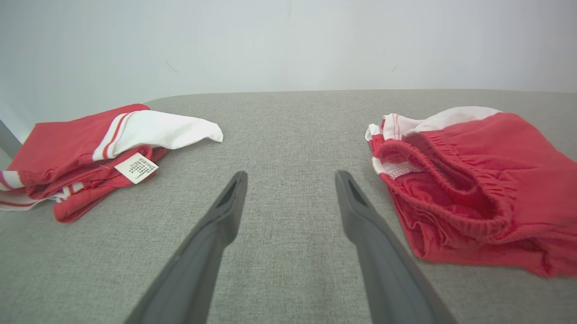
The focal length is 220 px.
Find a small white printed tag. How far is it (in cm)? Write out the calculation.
Pixel: (136, 168)
Endpoints: (124, 176), (147, 159)
Size in the image = sqrt((147 - 124)^2 + (176 - 159)^2) = 29 px
Real size ≈ 2.7 cm
Depth = focal length * real size / size in the image = 220 * 2.7 / 29 = 20.5 cm
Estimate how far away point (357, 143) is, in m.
0.261
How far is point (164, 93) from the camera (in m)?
0.640
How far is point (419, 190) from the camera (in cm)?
18.2
